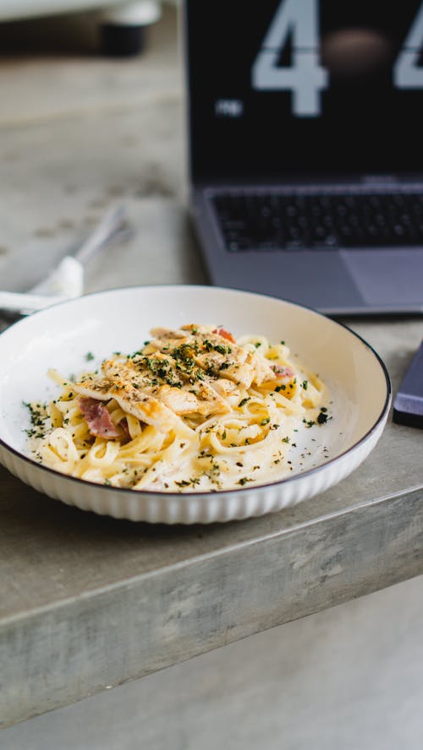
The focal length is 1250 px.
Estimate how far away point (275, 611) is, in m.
0.644
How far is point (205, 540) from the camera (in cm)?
61.2
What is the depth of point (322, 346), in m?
0.720
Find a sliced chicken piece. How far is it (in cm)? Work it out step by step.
Location: (167, 383)
Edges: (107, 360), (229, 409)
Size in pixels = sqrt((229 - 107)^2 + (409 - 360)^2) = 131 px
Real size: about 6.7 cm
Depth = focal length * real size / size in pixels = 1250 * 6.7 / 131 = 63.9 cm
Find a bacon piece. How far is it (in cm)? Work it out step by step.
Location: (97, 418)
Edges: (81, 398), (112, 437)
Size in pixels = sqrt((112 - 81)^2 + (437 - 398)^2) = 50 px
Real size: about 2.5 cm
Depth = focal length * real size / size in pixels = 1250 * 2.5 / 50 = 62.5 cm
